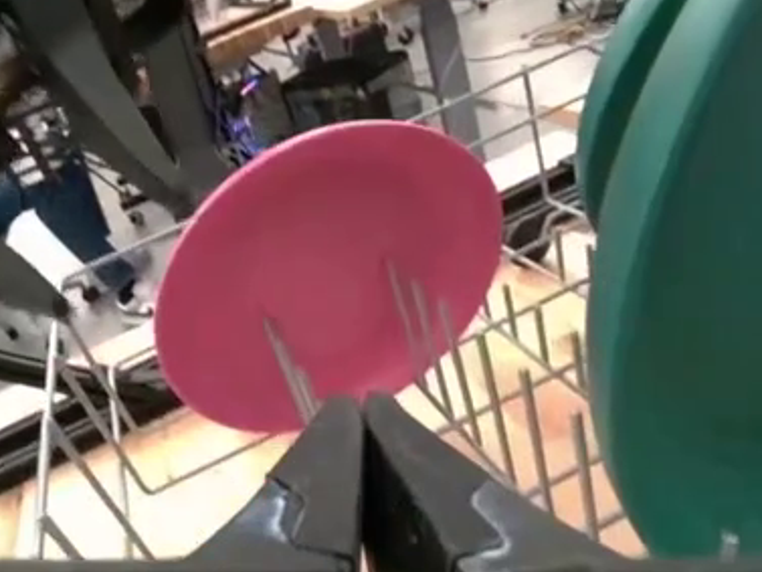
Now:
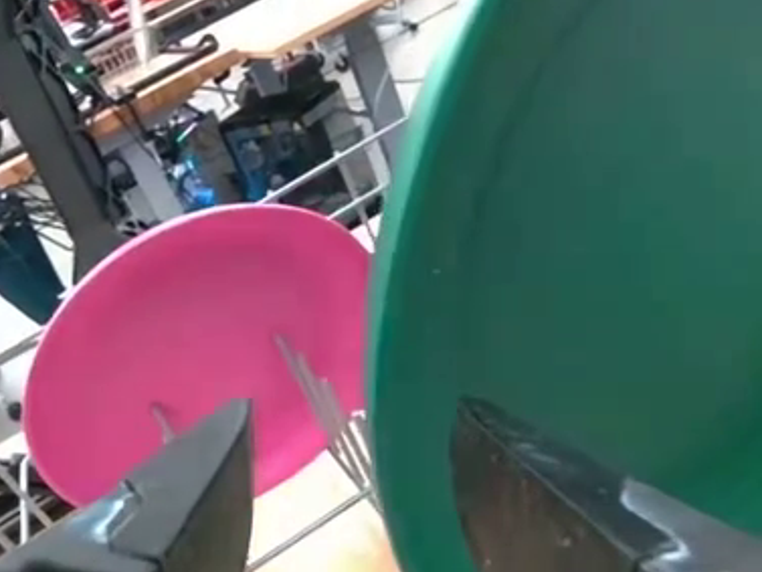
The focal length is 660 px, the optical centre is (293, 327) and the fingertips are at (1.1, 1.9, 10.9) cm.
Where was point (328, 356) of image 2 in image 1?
[439, 283]
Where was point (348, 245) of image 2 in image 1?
[475, 173]
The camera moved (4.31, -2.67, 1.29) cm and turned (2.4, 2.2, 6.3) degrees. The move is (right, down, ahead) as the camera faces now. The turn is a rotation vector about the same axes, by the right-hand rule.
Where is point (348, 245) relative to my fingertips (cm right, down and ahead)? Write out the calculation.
Match in image 1: (475, 173)
Lens distortion: small
With the camera's turn undone = (475, 173) rotated by (-2.4, -2.2, -6.3) degrees = (430, 186)
Shift in x = 430 - 348 = 82 px
Pixels from centre = 430 - 293 = 137 px
Depth = (focal length * move right - pixels from centre * move ahead) / shift = (660 * 4.31 - 137 * 1.29) / 82 = (2844.6 - 176.73) / 82 = 2667.87 / 82 = 32.5 cm
Right of the camera = (x - centre x) * depth / focal length = (348 - 293) * 32.5 / 660 = 2.7 cm
Down from the camera = (y - centre y) * depth / focal length = (245 - 327) * 32.5 / 660 = -4.0 cm
Offset = (right, down, depth) - fingertips = (2.7, -4.0, 32.5) - (1.1, 1.9, 10.9) = (1.6, -5.9, 21.6) cm
Is that point where the fingertips would close? no
